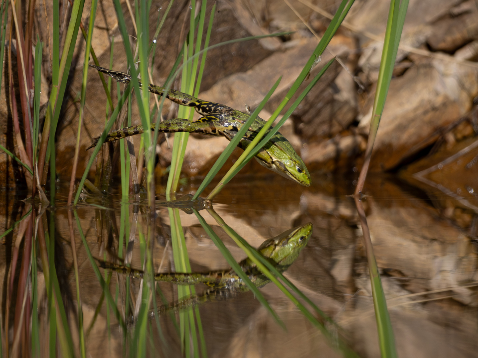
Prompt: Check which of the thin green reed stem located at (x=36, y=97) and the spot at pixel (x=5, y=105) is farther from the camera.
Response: spot at pixel (x=5, y=105)

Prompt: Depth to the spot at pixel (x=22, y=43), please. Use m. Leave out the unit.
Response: 0.334

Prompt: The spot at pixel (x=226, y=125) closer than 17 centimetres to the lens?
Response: No.

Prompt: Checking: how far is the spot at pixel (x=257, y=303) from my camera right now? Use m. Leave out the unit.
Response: 0.175

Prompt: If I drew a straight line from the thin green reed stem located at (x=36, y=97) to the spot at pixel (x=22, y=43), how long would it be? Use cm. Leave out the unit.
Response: 5.8

